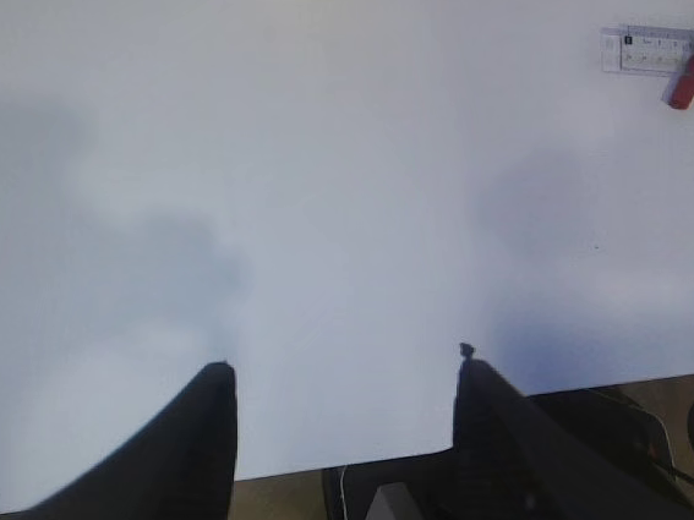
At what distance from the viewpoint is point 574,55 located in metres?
0.385

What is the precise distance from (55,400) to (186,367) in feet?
0.242

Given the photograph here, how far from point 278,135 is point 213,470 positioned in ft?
0.942

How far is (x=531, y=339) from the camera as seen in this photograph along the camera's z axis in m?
0.365

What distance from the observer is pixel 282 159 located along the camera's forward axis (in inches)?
14.33

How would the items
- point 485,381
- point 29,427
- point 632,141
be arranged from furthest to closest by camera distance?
point 632,141 > point 29,427 > point 485,381

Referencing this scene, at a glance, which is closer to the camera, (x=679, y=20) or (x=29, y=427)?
(x=29, y=427)

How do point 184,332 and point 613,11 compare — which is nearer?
point 184,332

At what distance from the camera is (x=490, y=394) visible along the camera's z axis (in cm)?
10.2

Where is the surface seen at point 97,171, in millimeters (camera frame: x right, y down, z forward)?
(-148, -52, 355)

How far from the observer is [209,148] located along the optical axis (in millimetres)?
361

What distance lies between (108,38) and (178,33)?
0.137 ft

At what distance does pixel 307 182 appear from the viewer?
36.4cm

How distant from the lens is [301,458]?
0.348 metres

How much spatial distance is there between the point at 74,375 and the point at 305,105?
207 millimetres

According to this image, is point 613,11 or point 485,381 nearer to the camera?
point 485,381

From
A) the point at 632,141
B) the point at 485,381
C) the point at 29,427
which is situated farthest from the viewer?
the point at 632,141

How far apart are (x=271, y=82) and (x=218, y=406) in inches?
11.77

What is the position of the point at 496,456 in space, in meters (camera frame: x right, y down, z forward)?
(0.023, 0.031, 0.095)

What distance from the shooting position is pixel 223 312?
35.2cm

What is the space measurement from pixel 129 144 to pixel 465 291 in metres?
0.220

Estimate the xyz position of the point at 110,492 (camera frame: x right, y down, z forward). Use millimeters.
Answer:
(-29, 29, 75)

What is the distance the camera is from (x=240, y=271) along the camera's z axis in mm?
355
